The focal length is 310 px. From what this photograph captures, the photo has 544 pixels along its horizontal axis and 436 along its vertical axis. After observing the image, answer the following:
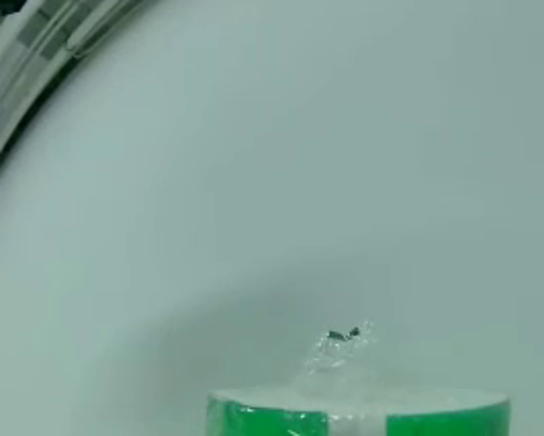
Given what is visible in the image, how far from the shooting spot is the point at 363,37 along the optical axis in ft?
0.94

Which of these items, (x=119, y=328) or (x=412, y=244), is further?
(x=119, y=328)

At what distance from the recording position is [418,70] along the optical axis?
23.0 cm

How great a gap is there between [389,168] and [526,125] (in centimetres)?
9.4

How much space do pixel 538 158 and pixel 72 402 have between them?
48.7cm

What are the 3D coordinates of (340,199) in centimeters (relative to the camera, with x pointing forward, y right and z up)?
(20.8, 4.5, 1.3)

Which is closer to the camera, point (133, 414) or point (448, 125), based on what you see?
point (448, 125)

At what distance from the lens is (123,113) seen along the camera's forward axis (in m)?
0.51

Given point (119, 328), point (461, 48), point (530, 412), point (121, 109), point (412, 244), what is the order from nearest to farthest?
point (530, 412)
point (412, 244)
point (461, 48)
point (119, 328)
point (121, 109)

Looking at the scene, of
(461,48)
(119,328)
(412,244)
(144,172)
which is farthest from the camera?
(144,172)

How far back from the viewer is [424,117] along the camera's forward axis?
0.20 m

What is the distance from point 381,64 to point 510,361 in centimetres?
24.7

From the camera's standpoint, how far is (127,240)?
340 mm

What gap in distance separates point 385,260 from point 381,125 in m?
0.10

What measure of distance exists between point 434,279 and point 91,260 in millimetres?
384

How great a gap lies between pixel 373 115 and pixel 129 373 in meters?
0.30

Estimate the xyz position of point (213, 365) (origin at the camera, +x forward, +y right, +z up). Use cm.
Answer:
(20.7, -4.6, -10.1)

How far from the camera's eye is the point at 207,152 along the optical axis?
0.32 metres

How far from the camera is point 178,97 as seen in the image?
427 millimetres

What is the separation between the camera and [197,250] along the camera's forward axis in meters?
0.27

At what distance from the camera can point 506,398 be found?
100 mm

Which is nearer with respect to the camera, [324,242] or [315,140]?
[324,242]

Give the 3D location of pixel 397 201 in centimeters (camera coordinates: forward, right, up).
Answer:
(18.5, 7.6, 1.3)
